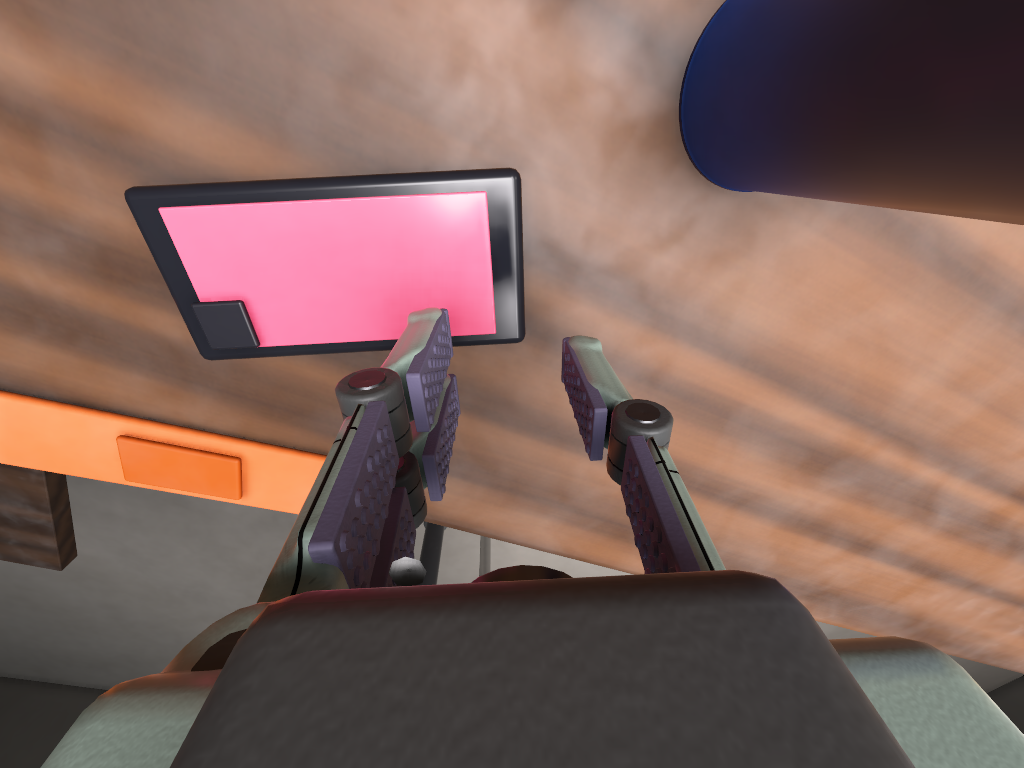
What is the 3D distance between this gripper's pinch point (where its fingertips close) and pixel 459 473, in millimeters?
123

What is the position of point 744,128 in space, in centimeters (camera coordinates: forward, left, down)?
(11.7, -6.9, -7.6)

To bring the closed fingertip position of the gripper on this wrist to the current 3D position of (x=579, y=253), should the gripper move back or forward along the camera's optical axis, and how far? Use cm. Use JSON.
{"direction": "forward", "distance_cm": 4.4}

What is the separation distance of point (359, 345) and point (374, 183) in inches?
2.77

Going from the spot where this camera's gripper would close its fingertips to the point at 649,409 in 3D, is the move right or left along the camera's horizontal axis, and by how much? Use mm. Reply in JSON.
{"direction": "right", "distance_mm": 36}

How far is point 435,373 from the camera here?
11.3 cm

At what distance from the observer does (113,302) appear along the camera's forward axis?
179 mm

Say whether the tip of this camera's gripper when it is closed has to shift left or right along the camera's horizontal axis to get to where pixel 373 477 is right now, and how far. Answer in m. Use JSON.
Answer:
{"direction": "left", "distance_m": 0.025}

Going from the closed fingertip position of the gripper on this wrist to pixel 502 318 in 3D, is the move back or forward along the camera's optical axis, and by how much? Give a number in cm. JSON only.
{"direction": "forward", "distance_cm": 4.8}

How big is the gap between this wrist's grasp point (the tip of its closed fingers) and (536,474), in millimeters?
123

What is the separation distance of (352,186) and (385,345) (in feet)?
0.220

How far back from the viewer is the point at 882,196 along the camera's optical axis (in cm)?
9.2

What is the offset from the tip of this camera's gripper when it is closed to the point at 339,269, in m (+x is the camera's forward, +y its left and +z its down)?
(0.033, 0.072, -0.049)

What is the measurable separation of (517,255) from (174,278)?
0.145m

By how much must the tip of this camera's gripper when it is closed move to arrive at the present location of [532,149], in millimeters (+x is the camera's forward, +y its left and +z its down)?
(23, -9, -94)

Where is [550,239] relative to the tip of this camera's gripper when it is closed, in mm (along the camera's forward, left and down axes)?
(41, -18, -64)

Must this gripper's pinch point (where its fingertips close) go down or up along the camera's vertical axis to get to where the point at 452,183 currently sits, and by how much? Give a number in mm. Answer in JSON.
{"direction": "up", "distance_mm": 78}

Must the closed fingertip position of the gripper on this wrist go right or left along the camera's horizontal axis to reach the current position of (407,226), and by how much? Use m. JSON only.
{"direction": "left", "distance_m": 0.041}

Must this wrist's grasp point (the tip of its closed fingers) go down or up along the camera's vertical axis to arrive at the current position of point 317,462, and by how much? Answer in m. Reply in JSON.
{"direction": "down", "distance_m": 0.044}

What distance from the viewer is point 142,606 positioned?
4.734 feet
